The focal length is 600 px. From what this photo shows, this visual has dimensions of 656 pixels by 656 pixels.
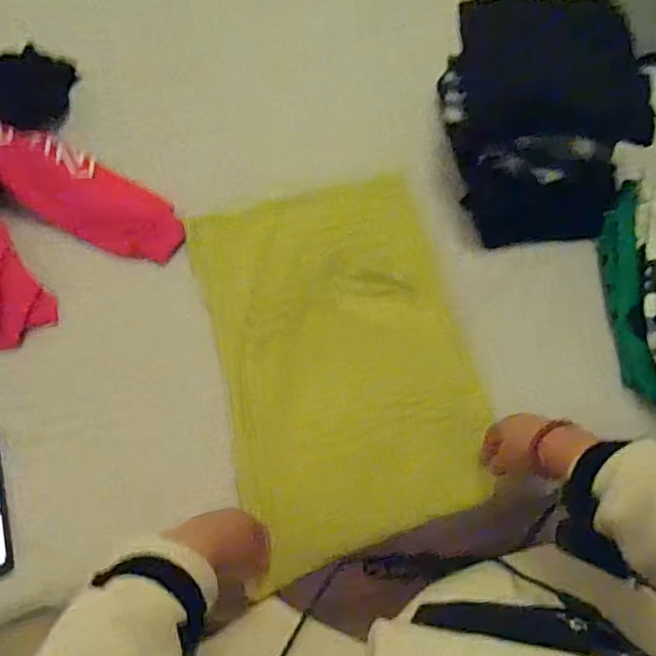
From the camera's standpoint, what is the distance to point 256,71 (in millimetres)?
1587

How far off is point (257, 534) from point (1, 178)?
57.0 cm

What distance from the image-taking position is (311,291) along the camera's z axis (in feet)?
2.443

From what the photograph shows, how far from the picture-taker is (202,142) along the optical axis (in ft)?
5.075

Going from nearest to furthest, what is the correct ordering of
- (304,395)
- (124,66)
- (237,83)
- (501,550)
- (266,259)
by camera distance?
(501,550)
(304,395)
(266,259)
(124,66)
(237,83)

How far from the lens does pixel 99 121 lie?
4.733 ft

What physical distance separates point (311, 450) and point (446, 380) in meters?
0.174

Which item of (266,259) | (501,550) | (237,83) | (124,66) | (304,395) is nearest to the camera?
(501,550)

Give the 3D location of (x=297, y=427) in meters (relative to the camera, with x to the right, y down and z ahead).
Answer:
(-0.033, 0.115, 0.680)

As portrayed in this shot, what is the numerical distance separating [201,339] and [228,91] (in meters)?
0.936

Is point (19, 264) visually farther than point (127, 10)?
No

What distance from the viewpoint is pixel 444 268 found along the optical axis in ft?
2.598

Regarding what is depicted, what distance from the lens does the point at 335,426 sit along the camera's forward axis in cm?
68.4

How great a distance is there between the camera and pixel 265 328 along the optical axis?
0.715 meters

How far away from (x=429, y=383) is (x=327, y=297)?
0.165m

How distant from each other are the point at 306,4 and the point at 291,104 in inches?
9.14

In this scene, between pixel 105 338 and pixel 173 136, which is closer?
pixel 105 338

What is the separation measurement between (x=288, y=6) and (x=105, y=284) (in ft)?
3.487

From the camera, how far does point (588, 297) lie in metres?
0.744

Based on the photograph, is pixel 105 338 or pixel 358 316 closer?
pixel 358 316

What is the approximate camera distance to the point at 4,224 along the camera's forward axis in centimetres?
80.5

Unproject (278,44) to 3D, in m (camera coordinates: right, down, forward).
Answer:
(-0.117, -0.706, 1.588)

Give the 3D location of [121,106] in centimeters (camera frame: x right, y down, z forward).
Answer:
(-46.1, -49.5, 145.5)
